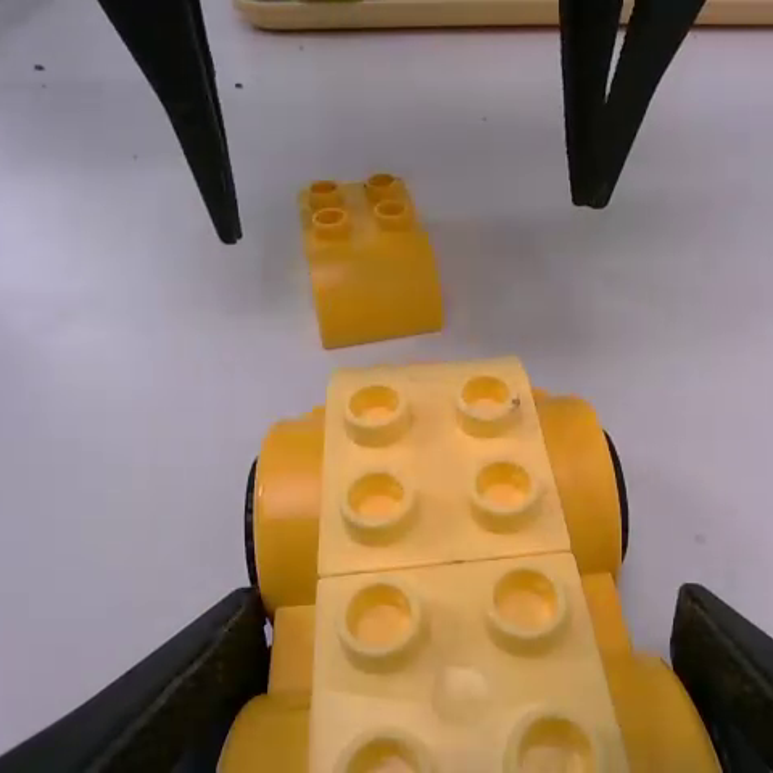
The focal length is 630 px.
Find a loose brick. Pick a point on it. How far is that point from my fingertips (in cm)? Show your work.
Where the fingertips would meet: pixel (473, 625), depth ≈ 9.5 cm
Loose brick: pixel (374, 290), depth ≈ 15.9 cm
Ahead = object depth - fingertip depth = 15.9 - 9.5 = 6.4 cm
Right of the fingertips ≈ -2.4 cm
Down from the fingertips ≈ -6.1 cm
Straight-line distance = sqrt(ahead^2 + right^2 + down^2) = sqrt(6.4^2 + (-2.4)^2 + (-6.1)^2) = 9.2 cm
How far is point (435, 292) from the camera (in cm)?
16.3
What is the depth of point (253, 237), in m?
0.197
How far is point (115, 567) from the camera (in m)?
0.119
